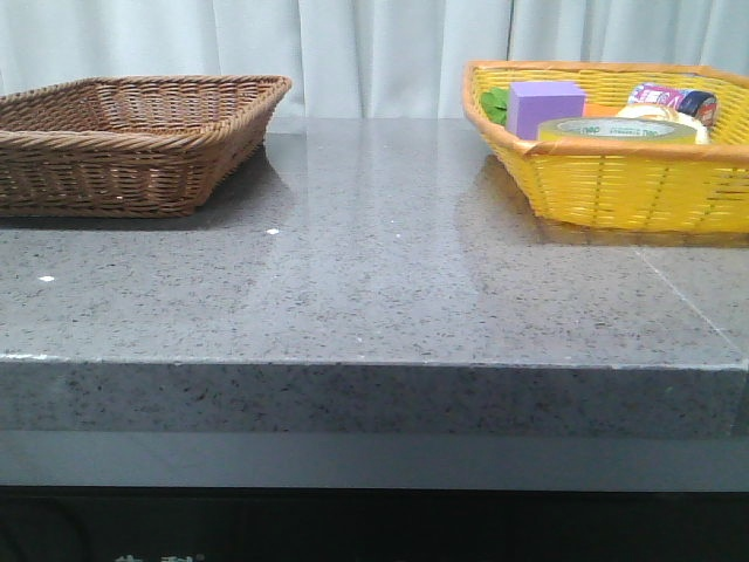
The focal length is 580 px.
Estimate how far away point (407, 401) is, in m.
0.26
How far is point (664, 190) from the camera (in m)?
0.35
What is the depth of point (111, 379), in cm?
25.5
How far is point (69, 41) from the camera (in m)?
0.81
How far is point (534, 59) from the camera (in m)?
0.80
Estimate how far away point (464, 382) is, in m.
0.25
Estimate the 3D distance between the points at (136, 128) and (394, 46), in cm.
36.0
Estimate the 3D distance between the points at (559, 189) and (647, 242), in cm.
7.7
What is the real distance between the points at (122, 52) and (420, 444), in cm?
77.6
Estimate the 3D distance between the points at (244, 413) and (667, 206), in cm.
28.4
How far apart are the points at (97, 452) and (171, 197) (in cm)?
17.9
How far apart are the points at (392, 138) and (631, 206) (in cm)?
52.6
